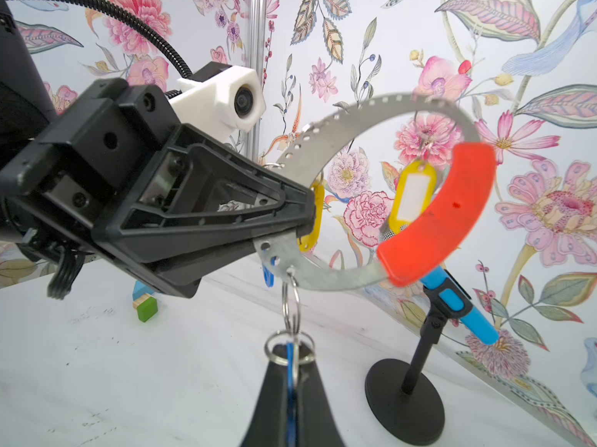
viewer distance to pixel [324, 423] (cm): 6
Distance (pixel [579, 158], pixel [352, 430]) (cm): 47
farther-by pixel [554, 368] vs pixel [579, 158] (cm): 8
